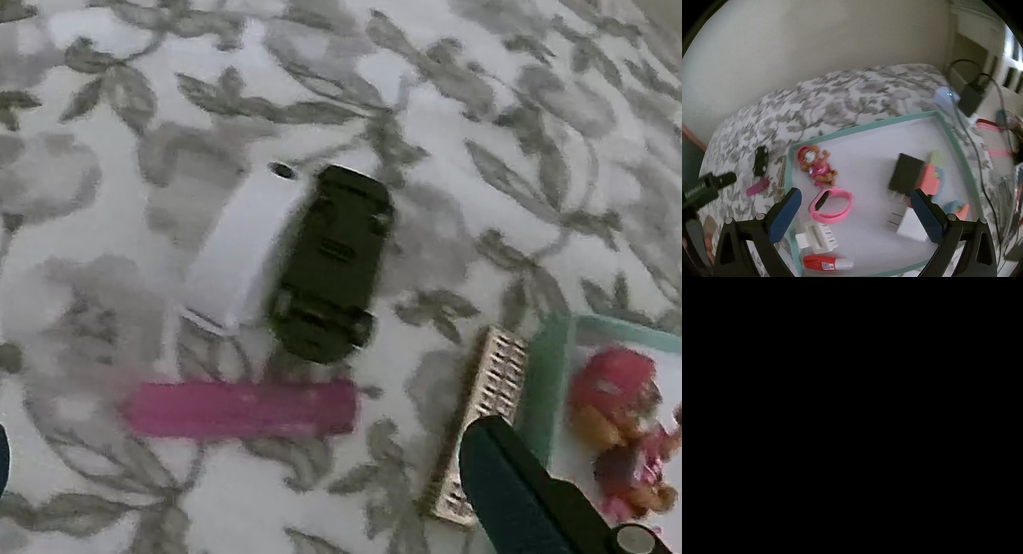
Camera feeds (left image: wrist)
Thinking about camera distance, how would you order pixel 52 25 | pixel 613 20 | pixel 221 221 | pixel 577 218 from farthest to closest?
pixel 613 20
pixel 577 218
pixel 52 25
pixel 221 221

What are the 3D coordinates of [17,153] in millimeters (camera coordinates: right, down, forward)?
(-136, -53, 211)

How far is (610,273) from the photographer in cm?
26.9

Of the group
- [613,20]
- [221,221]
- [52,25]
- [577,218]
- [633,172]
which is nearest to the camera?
[221,221]

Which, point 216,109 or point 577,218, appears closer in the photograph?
point 216,109

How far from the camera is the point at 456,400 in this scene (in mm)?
228

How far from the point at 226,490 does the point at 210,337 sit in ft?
0.189

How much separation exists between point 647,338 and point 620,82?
18.5 centimetres

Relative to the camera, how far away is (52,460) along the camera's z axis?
0.582ft

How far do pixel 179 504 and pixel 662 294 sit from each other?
0.854 feet

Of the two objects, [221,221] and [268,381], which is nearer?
[221,221]

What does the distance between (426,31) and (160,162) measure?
0.546 feet

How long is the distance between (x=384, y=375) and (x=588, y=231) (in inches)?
5.31

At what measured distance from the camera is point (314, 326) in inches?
7.94

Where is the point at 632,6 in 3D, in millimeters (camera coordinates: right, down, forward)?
(241, -205, 375)

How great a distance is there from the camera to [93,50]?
23.6 centimetres

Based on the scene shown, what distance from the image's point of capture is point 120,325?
20.1cm

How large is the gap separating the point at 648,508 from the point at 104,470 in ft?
0.739

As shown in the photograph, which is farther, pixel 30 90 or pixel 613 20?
pixel 613 20

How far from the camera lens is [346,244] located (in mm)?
211

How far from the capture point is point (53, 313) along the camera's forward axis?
7.67 inches

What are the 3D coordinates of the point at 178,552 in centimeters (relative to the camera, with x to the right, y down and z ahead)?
(-5.4, 9.8, 17.9)

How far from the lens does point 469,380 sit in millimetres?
232
